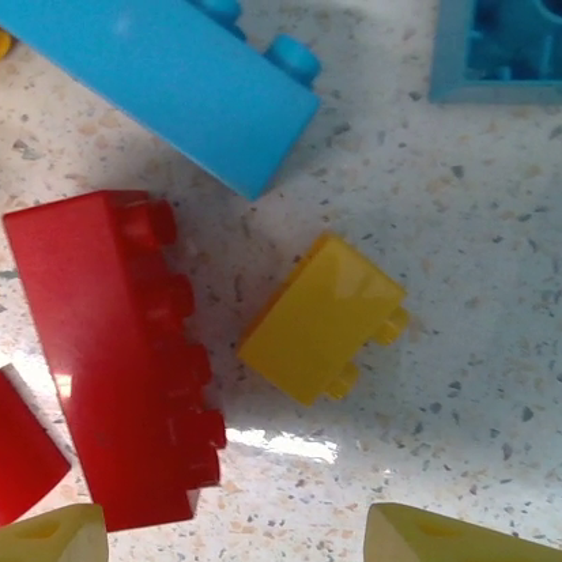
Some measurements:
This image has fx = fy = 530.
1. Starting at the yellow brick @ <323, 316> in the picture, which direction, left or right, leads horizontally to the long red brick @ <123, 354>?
left
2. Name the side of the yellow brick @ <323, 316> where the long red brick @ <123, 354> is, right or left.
left
